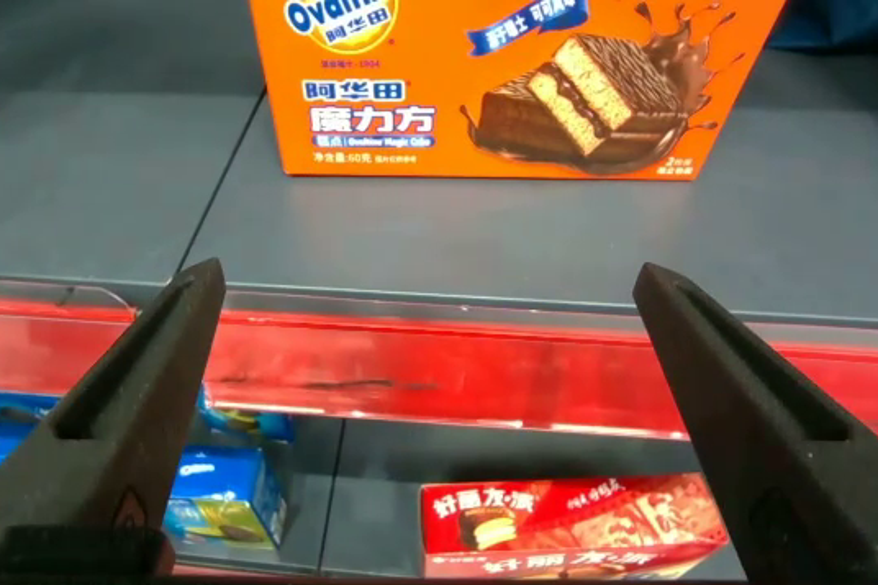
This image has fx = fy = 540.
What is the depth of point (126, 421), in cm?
7.7
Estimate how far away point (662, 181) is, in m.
0.229
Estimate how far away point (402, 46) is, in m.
0.190
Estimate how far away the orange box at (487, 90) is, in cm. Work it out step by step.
Real span ≈ 17.6 cm
Edge pixels: (269, 90), (739, 90)
Span in the image = 739 - 269 = 470 px
Distance from the camera = focal length * real span / span in the image = 540 * 17.6 / 470 = 20.2 cm
